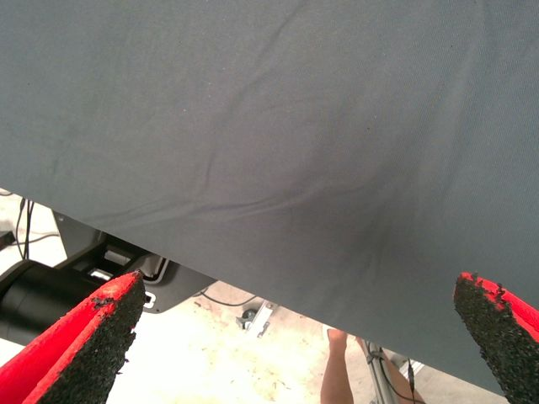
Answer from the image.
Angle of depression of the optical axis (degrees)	72
